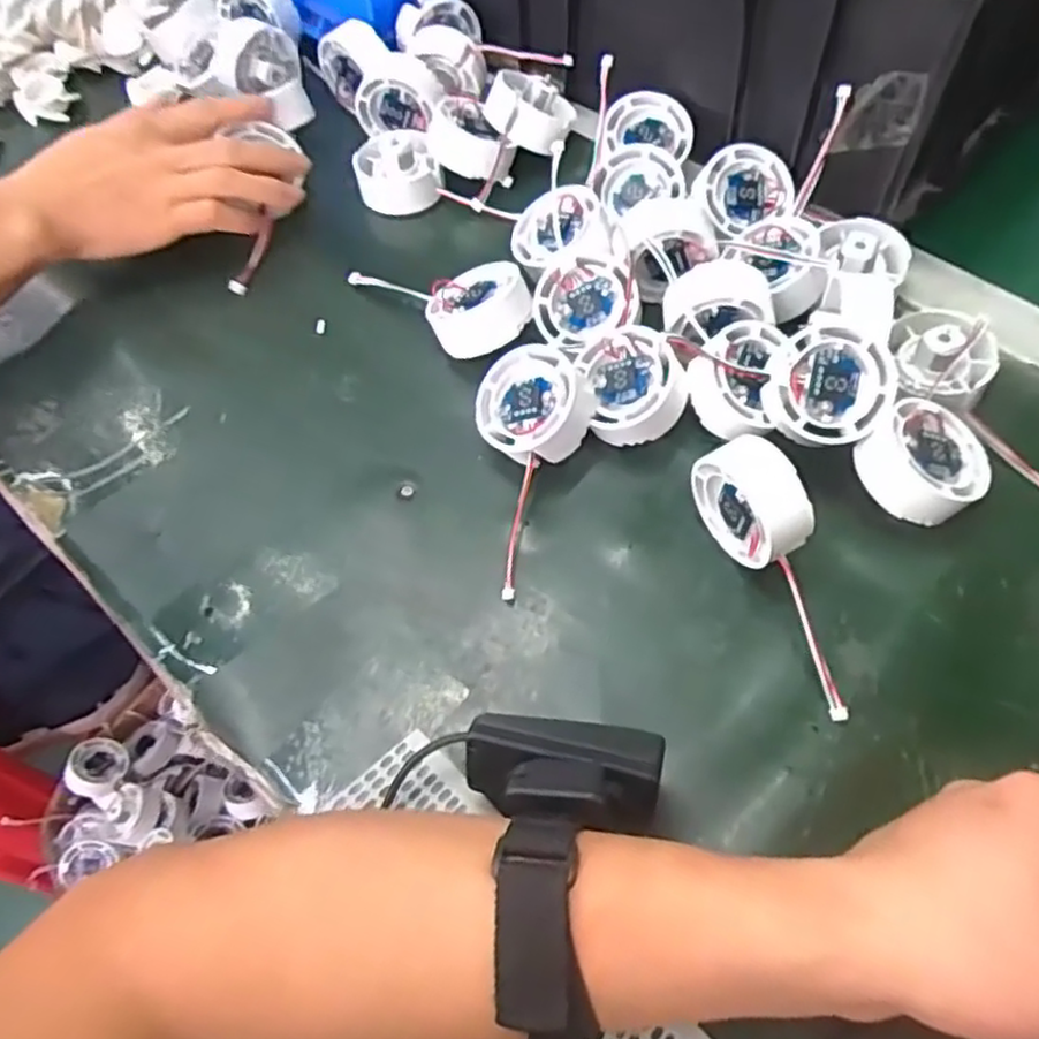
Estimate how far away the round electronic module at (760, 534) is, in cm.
34.3
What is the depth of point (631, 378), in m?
0.393
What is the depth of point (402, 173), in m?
0.494
